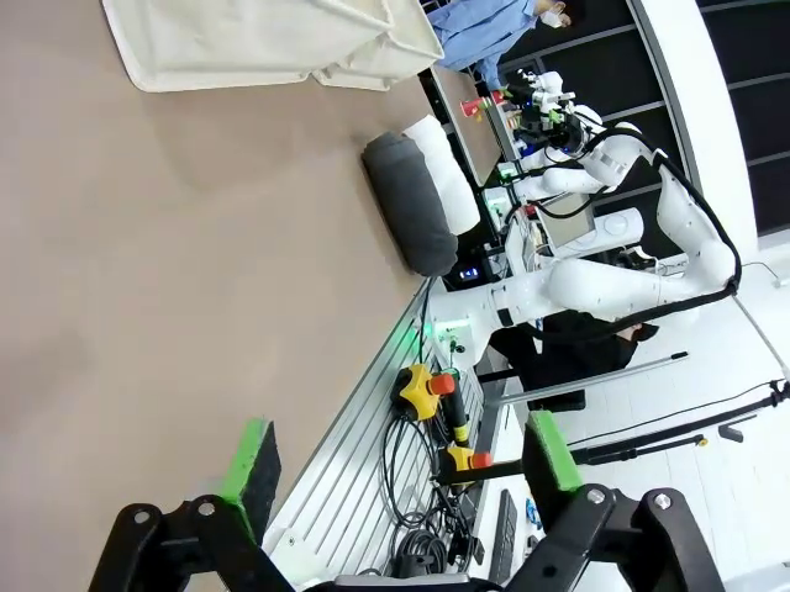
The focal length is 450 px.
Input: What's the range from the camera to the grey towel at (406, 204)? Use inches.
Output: 23.2 inches
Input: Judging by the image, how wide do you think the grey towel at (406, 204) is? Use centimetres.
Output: 8.2 centimetres
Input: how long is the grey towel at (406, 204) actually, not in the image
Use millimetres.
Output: 210 millimetres
